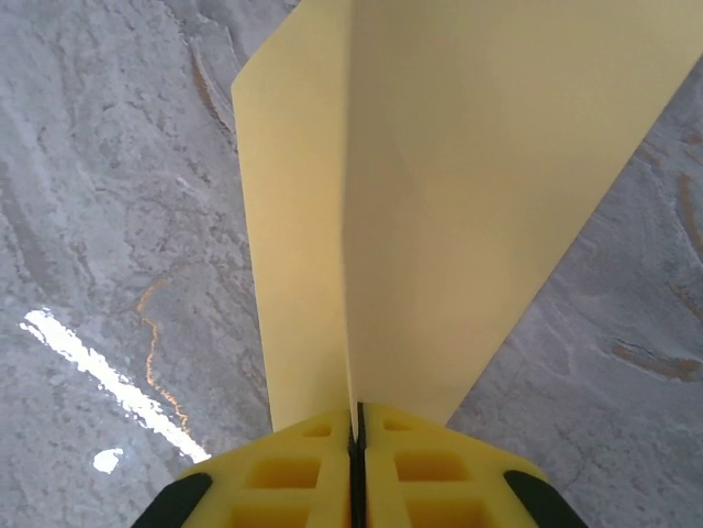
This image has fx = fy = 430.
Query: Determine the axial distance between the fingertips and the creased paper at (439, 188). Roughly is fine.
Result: 4cm
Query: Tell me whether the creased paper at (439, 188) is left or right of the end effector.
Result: Right
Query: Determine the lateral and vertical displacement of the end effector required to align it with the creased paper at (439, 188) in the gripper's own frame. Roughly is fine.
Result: Right by 2cm, up by 4cm
